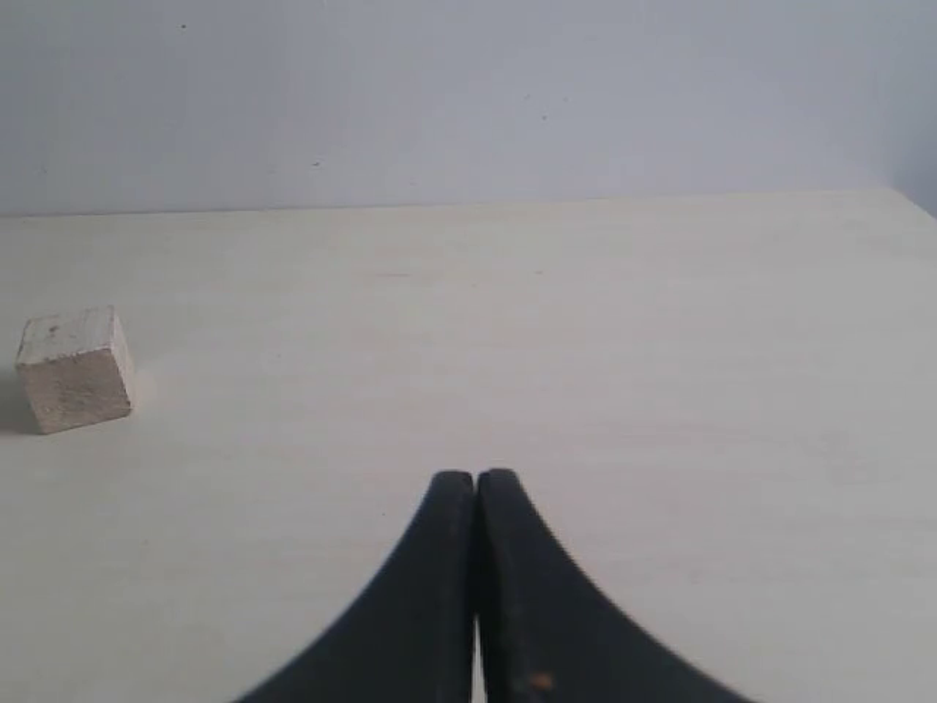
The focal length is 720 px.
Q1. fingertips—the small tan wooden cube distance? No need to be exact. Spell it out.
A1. three hundred sixty-four millimetres

